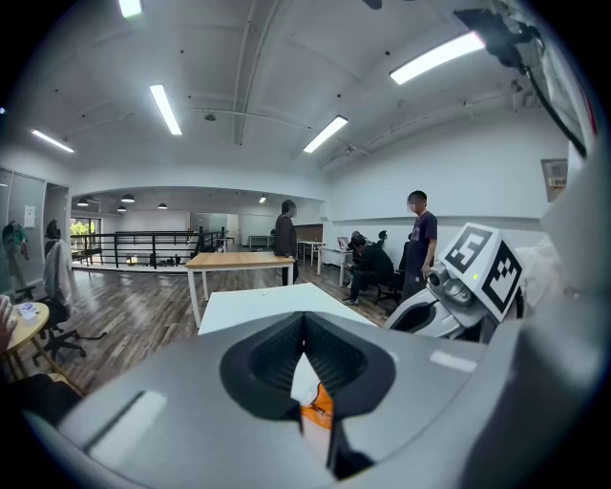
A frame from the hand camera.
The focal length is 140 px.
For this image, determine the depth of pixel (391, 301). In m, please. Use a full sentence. Pixel (391, 301) lies at roughly 1.91 meters from the camera.
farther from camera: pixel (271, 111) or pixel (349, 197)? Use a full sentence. Between pixel (271, 111) and pixel (349, 197), the more distant from the lens is pixel (349, 197).
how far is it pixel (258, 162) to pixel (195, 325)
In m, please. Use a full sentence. The distance from pixel (258, 162) to pixel (195, 325) is 3.33 meters.
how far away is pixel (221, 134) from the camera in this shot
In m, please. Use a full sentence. The distance between the lens and pixel (221, 134) is 2.47 meters.
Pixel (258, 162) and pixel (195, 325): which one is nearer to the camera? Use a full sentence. Weighing pixel (258, 162) against pixel (195, 325) for camera distance, the nearer is pixel (195, 325).
